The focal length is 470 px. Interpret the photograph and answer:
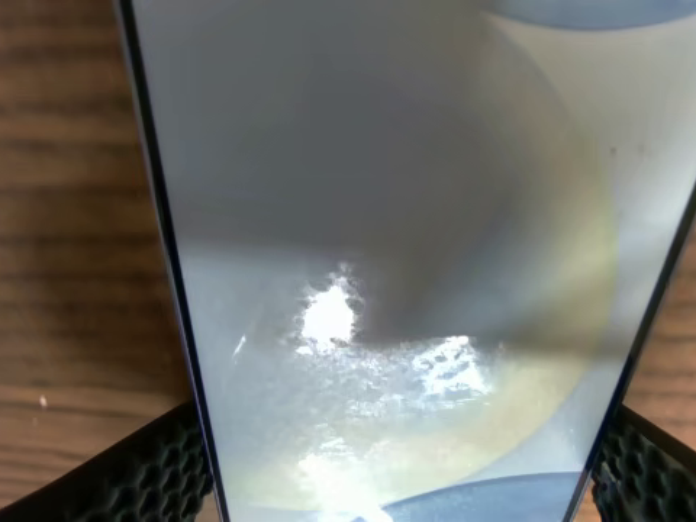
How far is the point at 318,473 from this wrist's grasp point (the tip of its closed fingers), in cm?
1.7

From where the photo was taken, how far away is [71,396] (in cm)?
9.7

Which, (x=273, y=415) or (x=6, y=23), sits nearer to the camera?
(x=6, y=23)

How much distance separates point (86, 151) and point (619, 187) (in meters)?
0.078

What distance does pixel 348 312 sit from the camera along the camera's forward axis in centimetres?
7.7

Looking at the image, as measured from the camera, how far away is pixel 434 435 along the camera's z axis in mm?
90

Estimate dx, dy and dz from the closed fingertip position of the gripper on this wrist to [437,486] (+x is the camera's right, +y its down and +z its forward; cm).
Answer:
(1.1, 1.4, 0.3)

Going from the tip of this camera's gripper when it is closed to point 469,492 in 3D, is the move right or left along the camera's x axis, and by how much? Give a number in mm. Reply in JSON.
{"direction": "right", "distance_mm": 18}

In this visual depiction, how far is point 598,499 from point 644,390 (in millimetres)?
23

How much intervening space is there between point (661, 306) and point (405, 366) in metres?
0.047

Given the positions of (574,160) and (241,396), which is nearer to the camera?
(574,160)

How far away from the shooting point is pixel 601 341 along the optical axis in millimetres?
77

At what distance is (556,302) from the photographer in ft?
0.242

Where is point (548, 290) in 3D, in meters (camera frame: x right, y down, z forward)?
(0.032, 0.005, 0.073)

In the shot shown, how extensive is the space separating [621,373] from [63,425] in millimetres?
110

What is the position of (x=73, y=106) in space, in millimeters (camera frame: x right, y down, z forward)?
(-38, -22, 69)

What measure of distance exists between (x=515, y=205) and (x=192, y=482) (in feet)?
0.250

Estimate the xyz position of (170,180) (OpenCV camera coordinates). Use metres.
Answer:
(-0.025, -0.011, 0.069)

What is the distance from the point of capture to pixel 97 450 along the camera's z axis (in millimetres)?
105

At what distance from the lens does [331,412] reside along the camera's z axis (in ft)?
0.290

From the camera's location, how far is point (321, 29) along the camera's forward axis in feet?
0.189

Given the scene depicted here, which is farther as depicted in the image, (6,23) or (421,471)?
(421,471)

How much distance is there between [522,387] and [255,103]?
0.212 feet

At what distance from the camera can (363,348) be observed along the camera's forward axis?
0.080 meters
